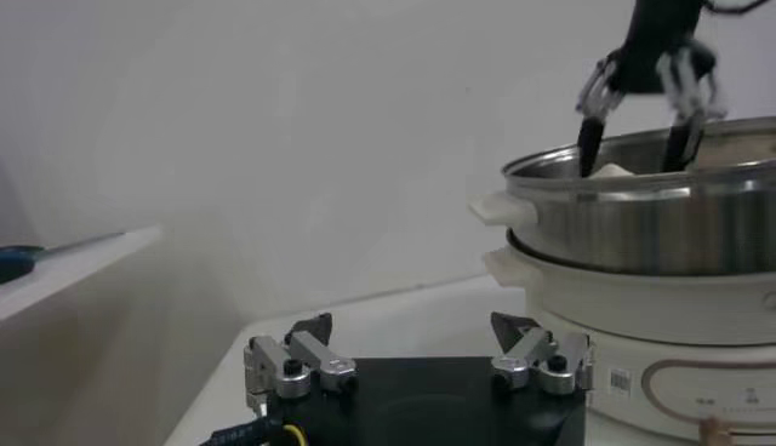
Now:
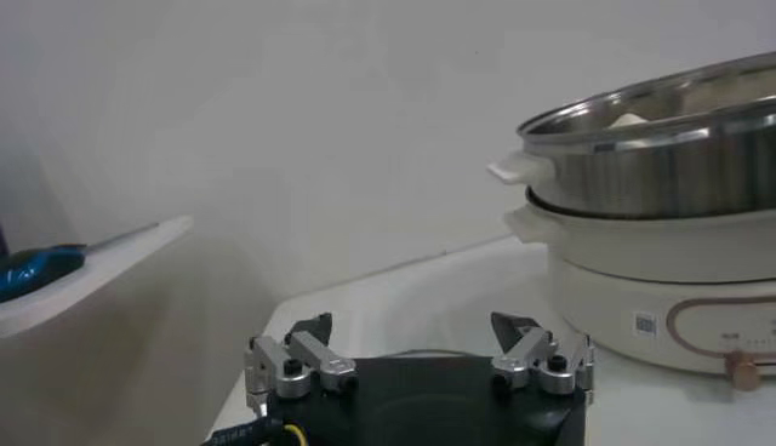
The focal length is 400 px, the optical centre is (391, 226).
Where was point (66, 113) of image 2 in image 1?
[44, 109]
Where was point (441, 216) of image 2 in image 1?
[422, 248]
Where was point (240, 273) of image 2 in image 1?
[209, 289]
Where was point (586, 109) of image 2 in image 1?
[571, 156]
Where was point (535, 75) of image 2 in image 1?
[524, 118]
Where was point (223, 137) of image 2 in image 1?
[207, 149]
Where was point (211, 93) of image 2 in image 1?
[199, 104]
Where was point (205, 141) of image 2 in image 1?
[187, 151]
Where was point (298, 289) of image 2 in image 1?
[269, 311]
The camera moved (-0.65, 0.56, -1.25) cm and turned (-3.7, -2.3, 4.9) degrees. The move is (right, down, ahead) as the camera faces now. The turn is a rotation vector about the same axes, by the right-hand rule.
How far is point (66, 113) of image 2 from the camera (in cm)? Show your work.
Same point in image 1: (44, 109)
Lens distortion: small
Corrected for the turn = (44, 109) rotated by (3.7, 2.3, -4.9) degrees = (56, 114)
Parallax in x = 56 - 66 = -10 px
Pixels from centre = 56 - 391 = -335 px
Depth = (focal length * move right - pixels from centre * move ahead) / parallax = (400 * (-0.65) - (-335) * (-1.25)) / (-10) = (-260 - 418.75) / (-10) = -678.75 / (-10) = 67.9 cm
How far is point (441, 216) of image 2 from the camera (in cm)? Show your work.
Same point in image 1: (422, 248)
Lens distortion: small
Corrected for the turn = (422, 248) rotated by (3.7, 2.3, -4.9) degrees = (439, 219)
Parallax in y = 219 - 216 = 3 px, too small to triangulate
Depth: about 72.6 cm
